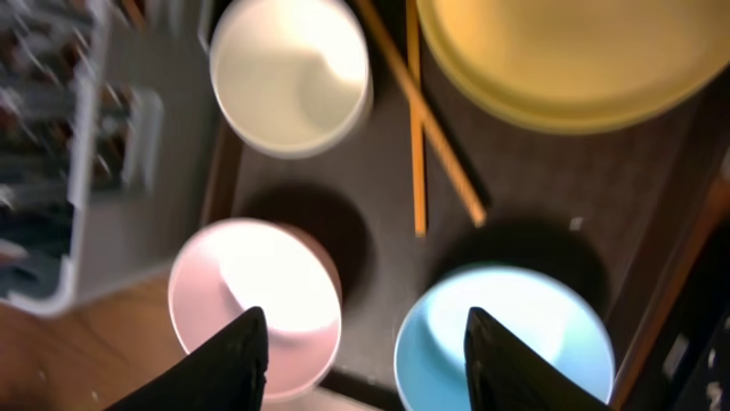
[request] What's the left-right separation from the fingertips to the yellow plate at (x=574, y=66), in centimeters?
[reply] Close to 12.8cm right.
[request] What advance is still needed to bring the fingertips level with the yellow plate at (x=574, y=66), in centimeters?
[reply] Approx. 16.6cm.
